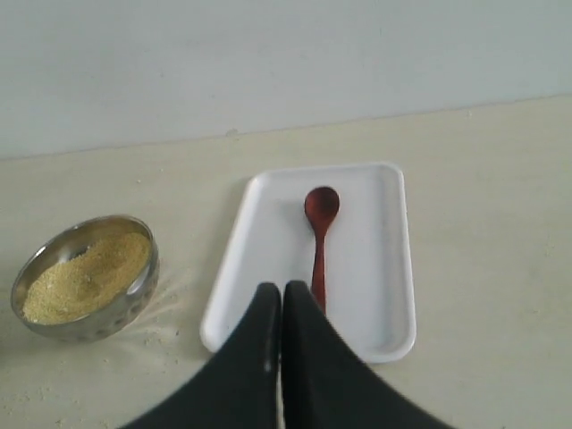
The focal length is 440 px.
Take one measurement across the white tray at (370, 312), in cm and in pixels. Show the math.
True size ≈ 19.5 cm
Opposite edges: (222, 263), (410, 263)
Apparent size = 410 - 222 = 188 px
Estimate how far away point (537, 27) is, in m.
0.542
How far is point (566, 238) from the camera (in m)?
0.423
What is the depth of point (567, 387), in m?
0.324
